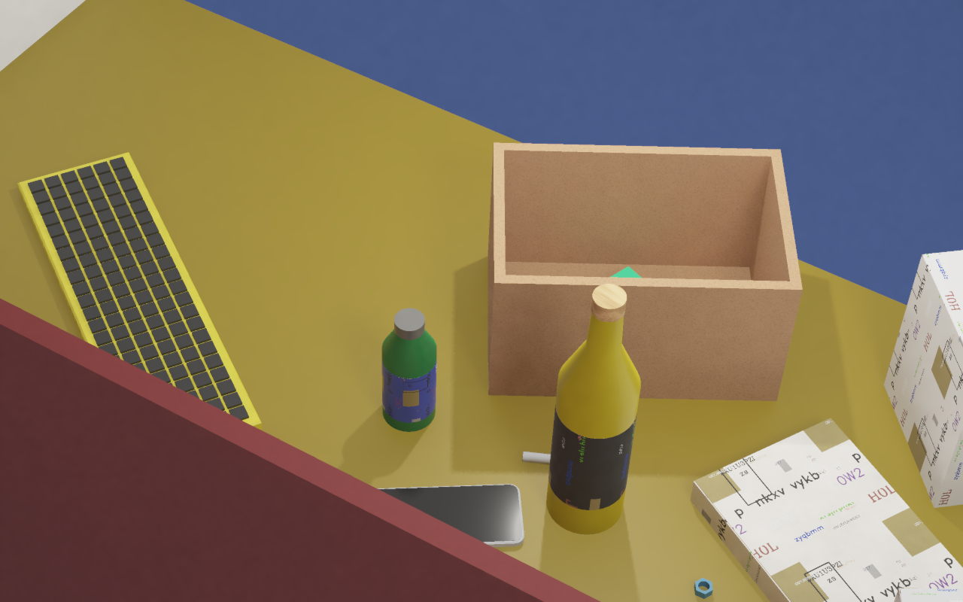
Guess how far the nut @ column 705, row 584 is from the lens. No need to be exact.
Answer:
1.8 m.
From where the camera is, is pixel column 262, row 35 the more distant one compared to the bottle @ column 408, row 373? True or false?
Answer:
True.
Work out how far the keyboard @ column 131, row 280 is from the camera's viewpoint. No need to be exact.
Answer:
2.0 m.
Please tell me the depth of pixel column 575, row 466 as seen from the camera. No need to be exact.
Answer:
1.8 m.
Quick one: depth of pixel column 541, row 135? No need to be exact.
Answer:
3.3 m.
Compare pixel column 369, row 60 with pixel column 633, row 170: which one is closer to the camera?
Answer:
Pixel column 633, row 170.
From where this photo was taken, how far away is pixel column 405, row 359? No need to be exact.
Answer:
1.8 m.
